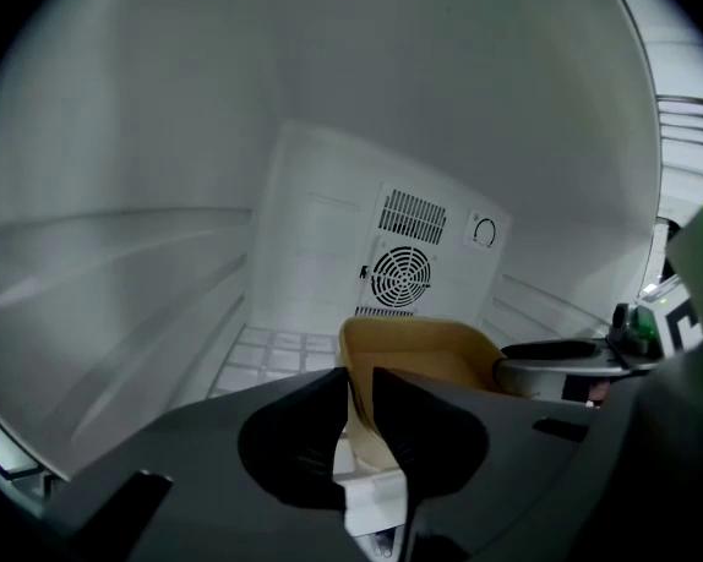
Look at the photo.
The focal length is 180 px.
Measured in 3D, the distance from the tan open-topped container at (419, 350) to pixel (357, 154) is 20.5 centimetres.
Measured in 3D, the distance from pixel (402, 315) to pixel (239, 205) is 22.8 centimetres.
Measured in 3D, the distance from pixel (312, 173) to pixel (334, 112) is 6.2 centimetres.
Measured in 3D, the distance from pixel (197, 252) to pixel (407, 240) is 20.2 centimetres.
